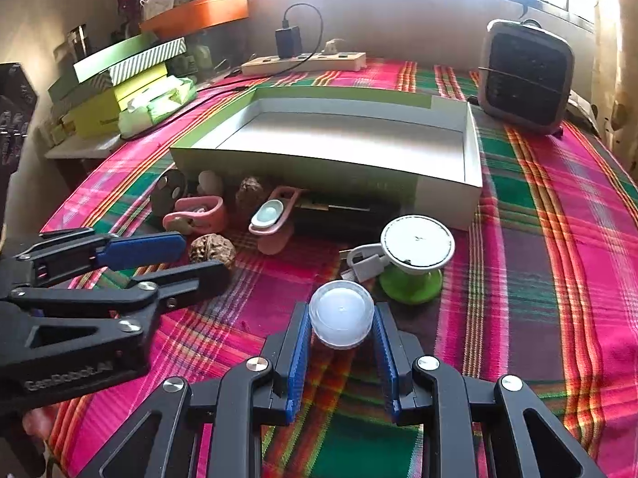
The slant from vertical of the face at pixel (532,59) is 7 degrees.
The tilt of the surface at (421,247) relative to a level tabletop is 1 degree.
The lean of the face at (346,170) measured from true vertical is 2 degrees.
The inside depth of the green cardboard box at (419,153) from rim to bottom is 35 millimetres.
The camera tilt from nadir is 43 degrees.
